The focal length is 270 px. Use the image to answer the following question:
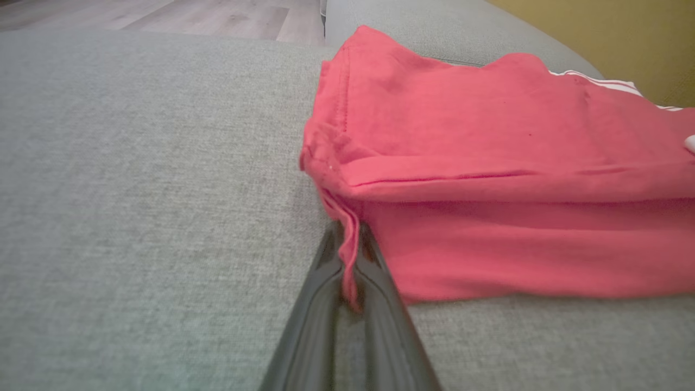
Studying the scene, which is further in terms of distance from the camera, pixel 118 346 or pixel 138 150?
pixel 138 150

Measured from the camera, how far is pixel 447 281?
0.294 feet

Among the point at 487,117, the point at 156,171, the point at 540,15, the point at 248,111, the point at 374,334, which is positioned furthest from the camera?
the point at 540,15

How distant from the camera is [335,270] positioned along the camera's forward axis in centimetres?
7.7

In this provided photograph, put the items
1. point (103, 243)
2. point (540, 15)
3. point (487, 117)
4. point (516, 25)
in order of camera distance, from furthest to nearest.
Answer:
point (540, 15) > point (516, 25) > point (487, 117) > point (103, 243)

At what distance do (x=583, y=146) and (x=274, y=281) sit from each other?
7.16 inches

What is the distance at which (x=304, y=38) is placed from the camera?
1.369m

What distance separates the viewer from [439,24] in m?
0.474

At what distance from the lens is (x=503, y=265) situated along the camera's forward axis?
94 mm

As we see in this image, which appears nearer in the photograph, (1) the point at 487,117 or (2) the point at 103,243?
(2) the point at 103,243

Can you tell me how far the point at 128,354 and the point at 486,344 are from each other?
10.2 cm

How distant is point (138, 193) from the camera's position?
9.8 centimetres

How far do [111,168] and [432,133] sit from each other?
0.487 feet

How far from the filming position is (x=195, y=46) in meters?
0.199

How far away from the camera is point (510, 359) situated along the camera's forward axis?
3.15 inches

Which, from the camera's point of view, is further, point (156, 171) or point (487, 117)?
point (487, 117)

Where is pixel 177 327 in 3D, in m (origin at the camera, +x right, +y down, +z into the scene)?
(-0.048, 0.034, 0.073)

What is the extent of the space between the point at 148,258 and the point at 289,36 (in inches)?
61.86

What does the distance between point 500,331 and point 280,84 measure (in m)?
0.172

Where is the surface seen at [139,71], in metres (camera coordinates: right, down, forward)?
(-0.129, -0.085, 0.160)

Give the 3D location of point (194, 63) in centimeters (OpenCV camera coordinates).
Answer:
(-10.4, -9.8, 17.7)

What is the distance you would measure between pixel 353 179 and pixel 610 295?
0.354ft

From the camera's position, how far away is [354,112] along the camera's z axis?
0.131 m
